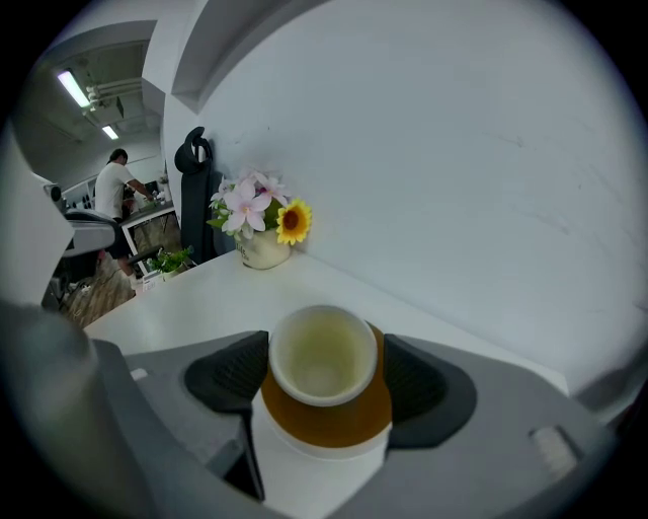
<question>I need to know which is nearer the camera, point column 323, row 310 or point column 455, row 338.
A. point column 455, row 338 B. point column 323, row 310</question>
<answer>B.</answer>
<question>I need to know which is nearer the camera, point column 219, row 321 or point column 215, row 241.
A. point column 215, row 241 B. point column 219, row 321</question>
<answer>B.</answer>
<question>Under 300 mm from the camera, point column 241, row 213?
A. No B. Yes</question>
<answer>B.</answer>
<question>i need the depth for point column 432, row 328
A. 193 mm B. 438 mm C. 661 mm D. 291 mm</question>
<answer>A.</answer>
